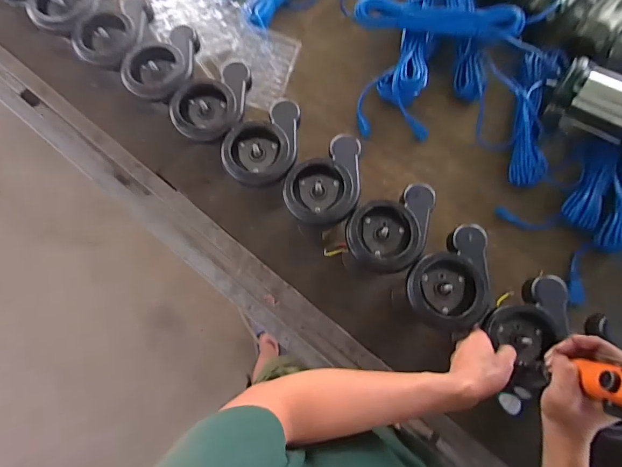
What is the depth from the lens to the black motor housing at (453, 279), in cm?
57.5
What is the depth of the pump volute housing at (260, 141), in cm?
63.0
